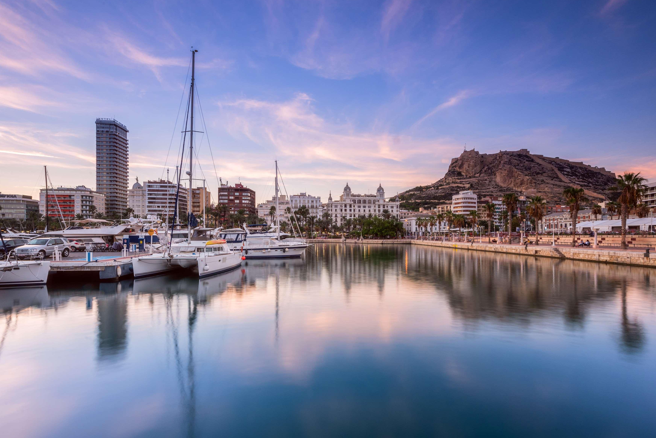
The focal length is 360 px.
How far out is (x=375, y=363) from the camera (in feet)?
37.6

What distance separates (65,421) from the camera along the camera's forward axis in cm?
825

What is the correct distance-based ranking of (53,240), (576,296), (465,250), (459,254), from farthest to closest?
(465,250) → (459,254) → (53,240) → (576,296)

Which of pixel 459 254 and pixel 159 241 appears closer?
pixel 159 241

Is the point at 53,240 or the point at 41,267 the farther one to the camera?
the point at 53,240

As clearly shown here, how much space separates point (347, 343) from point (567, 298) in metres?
15.9

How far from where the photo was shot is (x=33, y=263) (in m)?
23.1

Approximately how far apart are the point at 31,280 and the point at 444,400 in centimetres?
2632

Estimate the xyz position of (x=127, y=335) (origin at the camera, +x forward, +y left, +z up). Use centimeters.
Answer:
(1458, 800, -466)

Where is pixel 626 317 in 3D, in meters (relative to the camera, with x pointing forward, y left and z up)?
(17.25, -14.23, -4.68)

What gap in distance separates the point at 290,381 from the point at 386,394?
8.97 ft

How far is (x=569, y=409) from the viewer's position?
8688 mm

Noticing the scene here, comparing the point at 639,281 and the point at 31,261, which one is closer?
the point at 31,261

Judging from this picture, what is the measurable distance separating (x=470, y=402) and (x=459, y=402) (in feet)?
0.86

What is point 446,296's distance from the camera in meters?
22.9

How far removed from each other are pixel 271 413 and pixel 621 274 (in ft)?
119

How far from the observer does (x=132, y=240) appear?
39615mm

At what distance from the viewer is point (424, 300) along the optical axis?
71.5 ft

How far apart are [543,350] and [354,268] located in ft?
95.9

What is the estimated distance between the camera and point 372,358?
11873 mm

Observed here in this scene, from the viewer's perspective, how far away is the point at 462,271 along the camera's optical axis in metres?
37.1

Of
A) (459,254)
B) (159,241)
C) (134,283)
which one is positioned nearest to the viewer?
(134,283)

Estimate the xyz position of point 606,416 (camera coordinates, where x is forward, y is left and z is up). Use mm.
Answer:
(8457, -6518, -4618)
